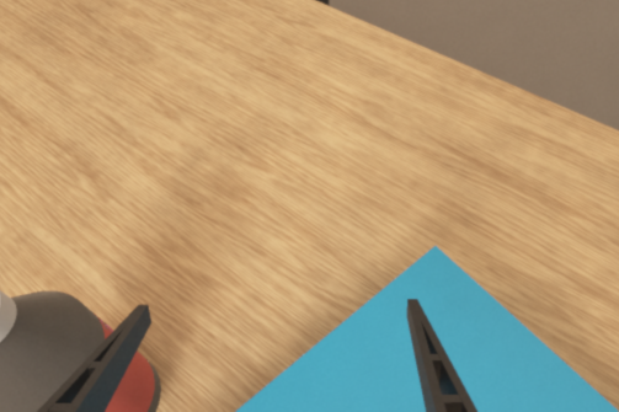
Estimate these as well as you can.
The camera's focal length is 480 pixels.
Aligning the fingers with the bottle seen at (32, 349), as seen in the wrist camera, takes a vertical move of 2.4 inches down.
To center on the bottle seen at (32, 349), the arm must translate left.
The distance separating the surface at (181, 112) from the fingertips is 16.1 inches.
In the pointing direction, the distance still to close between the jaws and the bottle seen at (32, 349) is 2.1 inches.
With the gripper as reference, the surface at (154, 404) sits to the left.
